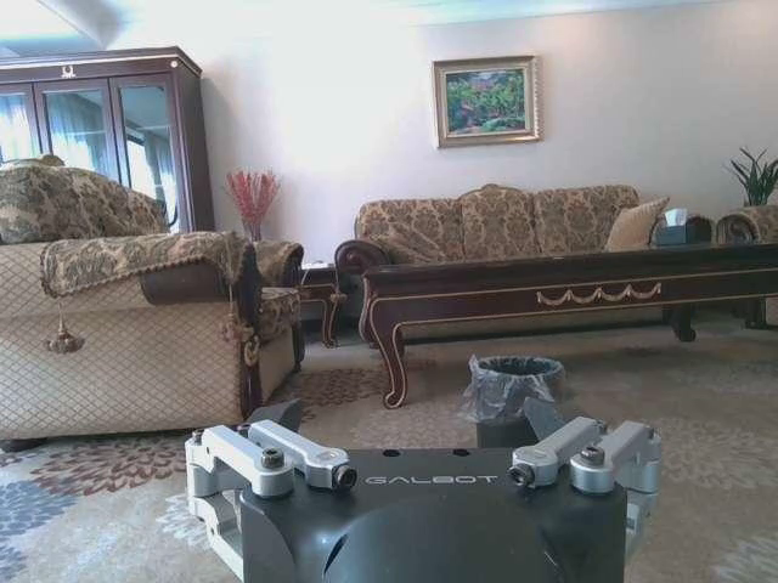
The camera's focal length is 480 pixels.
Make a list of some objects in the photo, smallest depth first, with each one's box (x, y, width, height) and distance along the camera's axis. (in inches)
1. black trash can: [463, 356, 105, 91], 44.0 in
2. brown floral sofa: [0, 163, 303, 284], 58.2 in
3. dark wooden coffee table: [363, 244, 415, 164], 67.6 in
4. tissue box: [654, 222, 58, 25], 81.6 in
5. beige patterned armchair: [254, 240, 51, 162], 81.7 in
6. brown floral sofa: [716, 203, 62, 125], 100.6 in
7. wooden side table: [299, 264, 47, 83], 116.0 in
8. beige throw pillow: [370, 222, 79, 43], 116.9 in
9. beige throw pillow: [605, 197, 65, 54], 122.1 in
10. dark wooden cabinet: [0, 47, 214, 184], 130.1 in
11. brown floral sofa: [336, 185, 325, 154], 135.4 in
12. green potted plant: [731, 148, 47, 58], 136.6 in
13. red dried flower: [226, 170, 54, 70], 141.7 in
14. framed painting: [433, 56, 108, 91], 143.7 in

